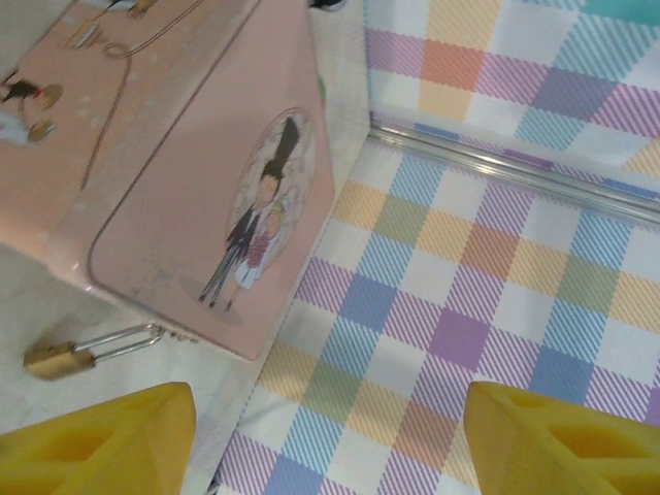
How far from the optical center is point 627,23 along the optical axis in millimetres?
450

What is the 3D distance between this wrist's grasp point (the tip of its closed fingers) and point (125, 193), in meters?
0.101

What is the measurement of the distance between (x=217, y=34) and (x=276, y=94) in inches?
2.16

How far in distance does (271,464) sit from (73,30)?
70.9cm

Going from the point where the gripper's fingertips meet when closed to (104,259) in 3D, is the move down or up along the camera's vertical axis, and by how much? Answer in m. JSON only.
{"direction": "up", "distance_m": 0.031}

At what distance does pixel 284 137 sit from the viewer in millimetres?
242

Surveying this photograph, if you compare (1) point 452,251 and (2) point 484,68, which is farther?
(1) point 452,251

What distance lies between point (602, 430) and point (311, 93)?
9.23 inches

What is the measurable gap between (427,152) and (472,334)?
362 millimetres

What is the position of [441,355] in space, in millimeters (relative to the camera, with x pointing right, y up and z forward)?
(209, -189, 716)

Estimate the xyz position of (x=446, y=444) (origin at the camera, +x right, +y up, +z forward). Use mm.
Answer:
(205, -330, 676)

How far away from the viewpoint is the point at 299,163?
0.917 feet

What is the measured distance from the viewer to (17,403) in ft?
0.774

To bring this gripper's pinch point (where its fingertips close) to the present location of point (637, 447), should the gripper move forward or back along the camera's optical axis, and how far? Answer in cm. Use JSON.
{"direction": "back", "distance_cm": 3.1}

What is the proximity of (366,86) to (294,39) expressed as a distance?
0.499 metres

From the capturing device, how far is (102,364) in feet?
0.969

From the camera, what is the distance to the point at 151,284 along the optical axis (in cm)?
17.3

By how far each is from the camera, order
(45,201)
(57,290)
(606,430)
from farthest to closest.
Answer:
(57,290) > (45,201) > (606,430)

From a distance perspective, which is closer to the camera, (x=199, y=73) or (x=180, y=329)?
(x=199, y=73)

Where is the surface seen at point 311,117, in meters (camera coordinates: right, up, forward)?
(-0.008, 0.088, 0.270)

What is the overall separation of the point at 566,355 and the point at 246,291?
2.104 feet

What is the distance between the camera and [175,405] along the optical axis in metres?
0.080

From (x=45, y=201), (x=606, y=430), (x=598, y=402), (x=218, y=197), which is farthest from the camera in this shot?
(x=598, y=402)

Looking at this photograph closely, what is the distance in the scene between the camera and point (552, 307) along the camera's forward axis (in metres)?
0.712

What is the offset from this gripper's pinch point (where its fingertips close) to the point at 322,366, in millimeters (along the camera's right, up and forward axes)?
(-4, -179, 645)

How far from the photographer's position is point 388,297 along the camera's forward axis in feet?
2.486
